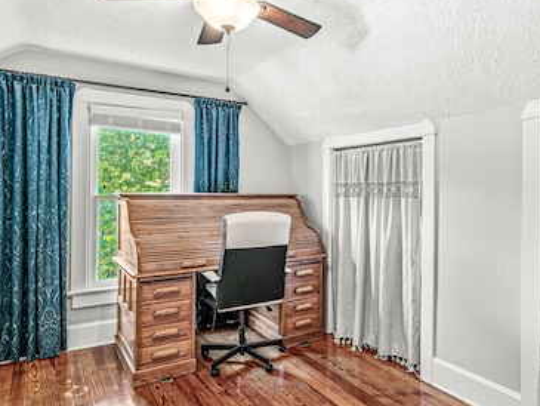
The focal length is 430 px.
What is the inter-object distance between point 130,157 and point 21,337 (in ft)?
5.33

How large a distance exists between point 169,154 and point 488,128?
286cm

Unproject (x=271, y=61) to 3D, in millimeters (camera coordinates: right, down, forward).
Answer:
(32, -1135, 3522)

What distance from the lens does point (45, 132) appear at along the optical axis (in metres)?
3.69

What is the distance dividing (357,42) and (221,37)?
0.88m

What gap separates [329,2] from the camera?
2.37m

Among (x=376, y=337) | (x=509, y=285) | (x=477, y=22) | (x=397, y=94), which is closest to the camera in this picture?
(x=477, y=22)

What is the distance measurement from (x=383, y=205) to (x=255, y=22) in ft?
5.44

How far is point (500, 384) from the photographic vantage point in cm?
243

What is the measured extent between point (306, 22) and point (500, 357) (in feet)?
7.25

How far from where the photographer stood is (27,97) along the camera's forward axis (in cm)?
365

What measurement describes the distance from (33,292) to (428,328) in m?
2.97

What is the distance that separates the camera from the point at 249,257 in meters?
3.20

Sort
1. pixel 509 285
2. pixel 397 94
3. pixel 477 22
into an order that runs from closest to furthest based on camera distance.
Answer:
pixel 477 22, pixel 509 285, pixel 397 94

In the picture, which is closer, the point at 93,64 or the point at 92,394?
the point at 92,394

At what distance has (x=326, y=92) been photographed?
3423 millimetres

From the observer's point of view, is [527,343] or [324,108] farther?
[324,108]

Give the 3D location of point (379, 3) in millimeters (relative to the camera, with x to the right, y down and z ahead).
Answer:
(598, -1078, 2273)

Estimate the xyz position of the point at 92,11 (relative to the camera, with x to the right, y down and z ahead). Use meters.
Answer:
(-1.05, -1.17, 2.87)

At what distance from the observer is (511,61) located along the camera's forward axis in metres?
2.11

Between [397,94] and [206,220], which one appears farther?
[206,220]

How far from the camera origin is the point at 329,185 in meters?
4.04

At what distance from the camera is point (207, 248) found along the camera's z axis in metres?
3.52
